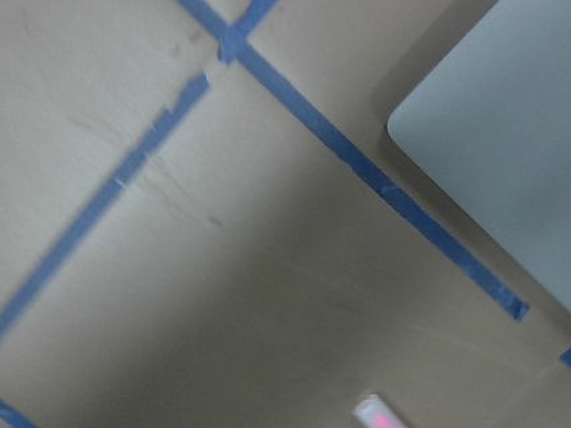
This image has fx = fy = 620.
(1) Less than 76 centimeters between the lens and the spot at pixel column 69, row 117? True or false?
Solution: true
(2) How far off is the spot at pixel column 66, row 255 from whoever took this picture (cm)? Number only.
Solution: 37.1
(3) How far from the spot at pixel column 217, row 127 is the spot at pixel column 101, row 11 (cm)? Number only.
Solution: 8.3
